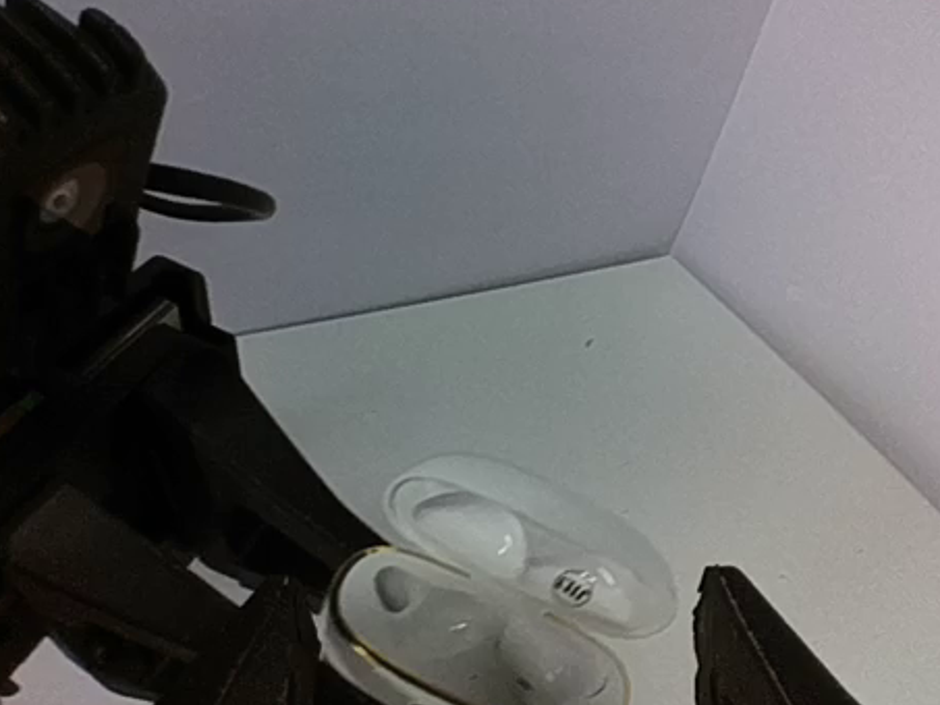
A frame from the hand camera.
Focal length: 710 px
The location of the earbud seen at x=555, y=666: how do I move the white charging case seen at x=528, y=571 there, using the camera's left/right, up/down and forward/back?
right 0.4 cm, down 1.4 cm, back 0.9 cm
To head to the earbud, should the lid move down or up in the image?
down
